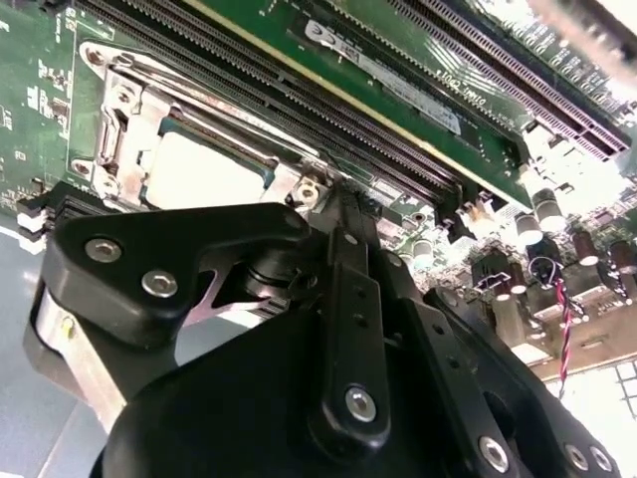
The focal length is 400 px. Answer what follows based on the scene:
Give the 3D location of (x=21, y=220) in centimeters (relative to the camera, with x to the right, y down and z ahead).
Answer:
(-12.7, -0.7, 16.8)

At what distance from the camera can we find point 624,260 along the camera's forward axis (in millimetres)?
147

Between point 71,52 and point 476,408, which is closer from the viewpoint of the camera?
point 476,408

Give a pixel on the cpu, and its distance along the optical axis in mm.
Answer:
[200,169], 143 mm

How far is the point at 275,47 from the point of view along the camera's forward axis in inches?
3.20

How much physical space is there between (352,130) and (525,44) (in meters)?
0.053

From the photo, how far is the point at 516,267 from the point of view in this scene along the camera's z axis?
0.166 metres

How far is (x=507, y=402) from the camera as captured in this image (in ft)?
0.296

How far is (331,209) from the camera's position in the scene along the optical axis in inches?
5.62

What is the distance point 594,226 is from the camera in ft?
0.483

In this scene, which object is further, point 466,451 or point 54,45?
point 54,45

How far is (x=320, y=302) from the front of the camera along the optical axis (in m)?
0.091

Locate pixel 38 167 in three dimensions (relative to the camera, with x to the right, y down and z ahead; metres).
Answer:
(-0.120, -0.030, 0.168)

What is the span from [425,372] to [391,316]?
2.3 cm

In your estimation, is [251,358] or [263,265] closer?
[251,358]

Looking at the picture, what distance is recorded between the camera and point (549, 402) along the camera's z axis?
8.7cm

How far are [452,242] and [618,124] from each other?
0.193 feet

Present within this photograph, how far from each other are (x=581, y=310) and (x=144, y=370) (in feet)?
0.550
